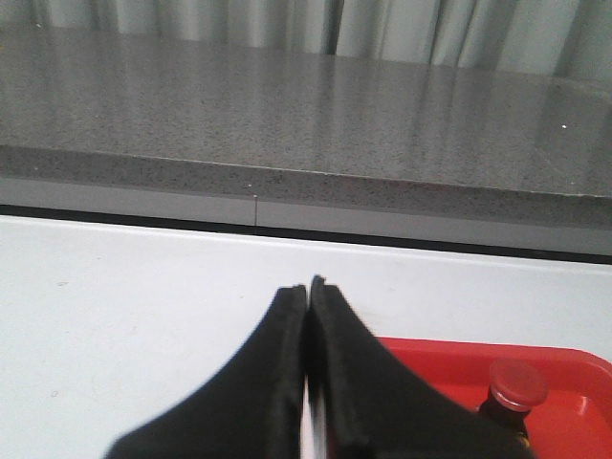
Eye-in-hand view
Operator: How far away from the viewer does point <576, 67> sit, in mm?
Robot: about 1186 millimeters
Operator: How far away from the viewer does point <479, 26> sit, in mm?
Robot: about 1110 millimeters
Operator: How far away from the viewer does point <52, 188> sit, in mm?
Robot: about 569 millimeters
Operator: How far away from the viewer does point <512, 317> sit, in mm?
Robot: about 501 millimeters
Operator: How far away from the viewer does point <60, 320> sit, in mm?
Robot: about 441 millimeters
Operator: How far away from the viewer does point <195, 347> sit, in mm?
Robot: about 427 millimeters
